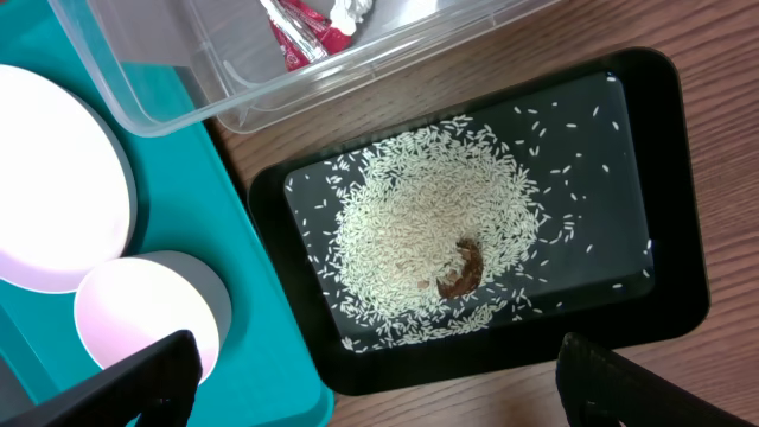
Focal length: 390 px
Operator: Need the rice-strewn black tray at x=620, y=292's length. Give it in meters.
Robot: 0.272 meters
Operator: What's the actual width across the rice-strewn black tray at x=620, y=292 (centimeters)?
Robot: 19.0 centimeters
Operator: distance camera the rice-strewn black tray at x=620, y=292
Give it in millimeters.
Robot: 287 millimeters
